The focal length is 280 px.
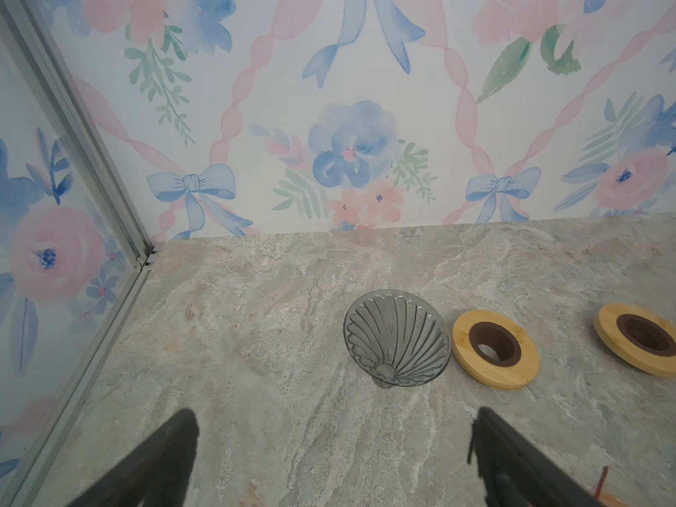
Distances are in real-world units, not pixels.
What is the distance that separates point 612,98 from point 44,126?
0.852 metres

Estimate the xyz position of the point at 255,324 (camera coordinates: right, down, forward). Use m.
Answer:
(-0.116, 0.094, 0.397)

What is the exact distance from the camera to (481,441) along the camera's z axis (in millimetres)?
88

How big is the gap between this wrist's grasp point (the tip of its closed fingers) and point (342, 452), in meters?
0.237

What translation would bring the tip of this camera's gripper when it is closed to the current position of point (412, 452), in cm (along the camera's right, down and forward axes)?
(7.7, 13.8, 19.5)

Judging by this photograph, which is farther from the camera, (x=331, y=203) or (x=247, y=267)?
(x=331, y=203)

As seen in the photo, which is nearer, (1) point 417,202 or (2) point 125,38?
(2) point 125,38

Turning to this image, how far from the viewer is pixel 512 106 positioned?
47.2 cm

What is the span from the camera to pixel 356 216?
0.560 metres

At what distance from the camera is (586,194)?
23.14 inches

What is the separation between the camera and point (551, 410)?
0.323 m

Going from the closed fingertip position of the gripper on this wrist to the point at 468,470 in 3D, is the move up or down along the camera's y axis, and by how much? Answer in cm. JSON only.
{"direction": "down", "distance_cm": 14.9}

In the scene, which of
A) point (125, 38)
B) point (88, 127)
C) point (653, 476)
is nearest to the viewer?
point (653, 476)

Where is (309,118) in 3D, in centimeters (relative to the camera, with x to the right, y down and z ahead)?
(-4.5, -19.7, 44.9)

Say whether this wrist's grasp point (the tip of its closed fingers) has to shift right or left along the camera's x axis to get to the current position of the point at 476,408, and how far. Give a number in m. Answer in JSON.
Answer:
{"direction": "right", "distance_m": 0.160}

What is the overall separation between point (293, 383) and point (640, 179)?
76.3 centimetres

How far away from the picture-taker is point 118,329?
15.40 inches

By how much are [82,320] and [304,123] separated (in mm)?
429

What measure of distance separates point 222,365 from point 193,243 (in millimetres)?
256

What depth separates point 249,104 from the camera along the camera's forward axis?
428mm

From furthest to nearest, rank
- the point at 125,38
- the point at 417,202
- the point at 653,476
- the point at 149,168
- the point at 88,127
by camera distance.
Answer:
the point at 417,202 → the point at 149,168 → the point at 88,127 → the point at 125,38 → the point at 653,476

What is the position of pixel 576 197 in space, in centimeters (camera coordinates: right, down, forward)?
(49.0, -10.6, 59.1)

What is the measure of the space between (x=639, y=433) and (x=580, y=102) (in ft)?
1.497

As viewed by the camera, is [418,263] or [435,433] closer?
[435,433]

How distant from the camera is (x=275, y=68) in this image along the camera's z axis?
1.334 ft

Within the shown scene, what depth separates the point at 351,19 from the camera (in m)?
0.383

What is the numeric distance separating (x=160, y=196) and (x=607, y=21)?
732 mm
